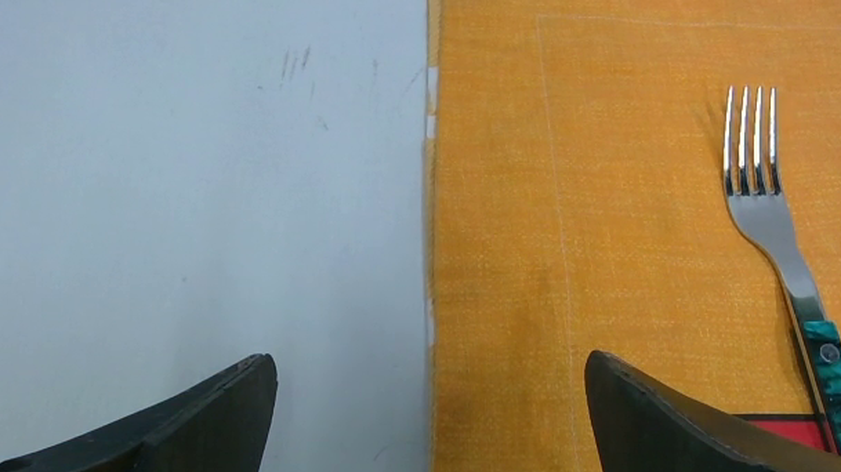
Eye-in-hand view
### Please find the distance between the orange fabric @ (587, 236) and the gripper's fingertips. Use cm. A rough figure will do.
My estimate: 10 cm.

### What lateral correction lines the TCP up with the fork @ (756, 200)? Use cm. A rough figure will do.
It comes to 13 cm right.

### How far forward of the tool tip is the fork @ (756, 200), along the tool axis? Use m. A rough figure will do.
Estimated 0.09 m.

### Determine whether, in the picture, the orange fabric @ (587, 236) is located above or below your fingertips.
In the picture, the orange fabric @ (587, 236) is above the fingertips.

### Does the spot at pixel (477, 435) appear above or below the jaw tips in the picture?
In the picture, the spot at pixel (477, 435) is below the jaw tips.

